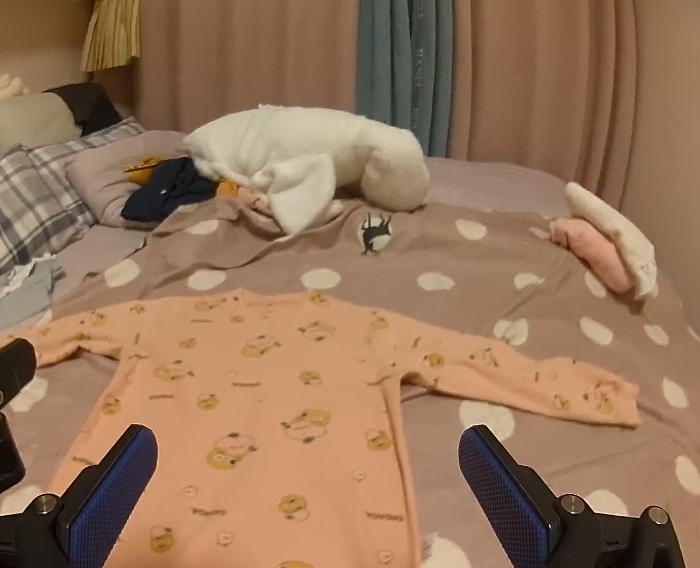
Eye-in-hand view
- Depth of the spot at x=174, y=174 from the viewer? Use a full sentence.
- The picture puts the spot at x=174, y=174 at a depth of 73.8 cm.
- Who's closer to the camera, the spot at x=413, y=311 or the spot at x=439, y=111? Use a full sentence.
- Depth-wise, of the spot at x=413, y=311 and the spot at x=439, y=111, the nearer is the spot at x=413, y=311.
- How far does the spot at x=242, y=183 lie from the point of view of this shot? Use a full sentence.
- Relative to the camera, the spot at x=242, y=183 sits at a depth of 72.9 cm.
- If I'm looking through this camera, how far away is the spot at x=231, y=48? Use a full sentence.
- The spot at x=231, y=48 sits 121.2 cm from the camera.
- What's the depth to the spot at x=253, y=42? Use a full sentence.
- The estimated depth of the spot at x=253, y=42 from the camera is 120.2 cm.
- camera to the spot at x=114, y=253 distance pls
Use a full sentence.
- The spot at x=114, y=253 lies at roughly 66.0 cm from the camera.
